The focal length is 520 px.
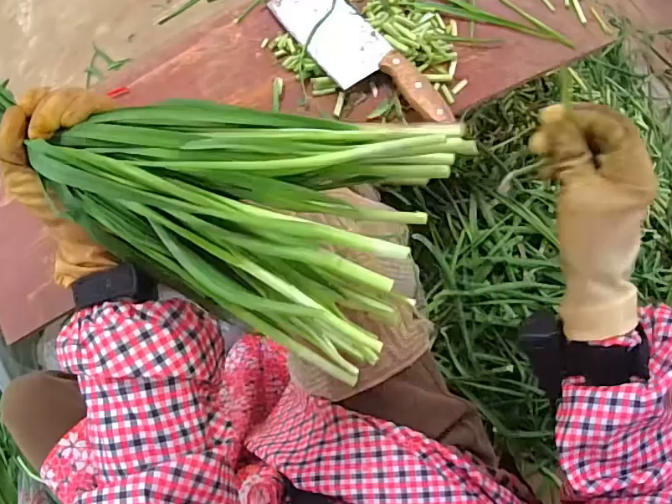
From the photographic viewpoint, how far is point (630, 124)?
0.930 ft

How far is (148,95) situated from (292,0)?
221 mm

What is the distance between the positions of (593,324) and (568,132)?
0.415 feet

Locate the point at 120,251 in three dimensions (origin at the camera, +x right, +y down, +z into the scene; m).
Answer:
(-0.142, -0.001, 0.319)

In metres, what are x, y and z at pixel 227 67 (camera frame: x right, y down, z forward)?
(-0.130, -0.230, 0.600)

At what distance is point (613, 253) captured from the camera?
29.6 cm

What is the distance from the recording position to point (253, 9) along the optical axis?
60.9cm

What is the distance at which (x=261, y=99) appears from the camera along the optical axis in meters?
0.58

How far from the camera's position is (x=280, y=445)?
0.47 metres

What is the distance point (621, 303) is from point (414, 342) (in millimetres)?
200

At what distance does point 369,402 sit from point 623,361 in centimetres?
21.6

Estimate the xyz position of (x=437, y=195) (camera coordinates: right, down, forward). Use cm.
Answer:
(14.5, -8.0, 72.4)

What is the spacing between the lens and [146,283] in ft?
1.11

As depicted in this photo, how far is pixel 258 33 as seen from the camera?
60.2 centimetres

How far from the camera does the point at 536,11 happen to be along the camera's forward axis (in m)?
0.57

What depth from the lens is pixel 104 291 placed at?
32.1cm
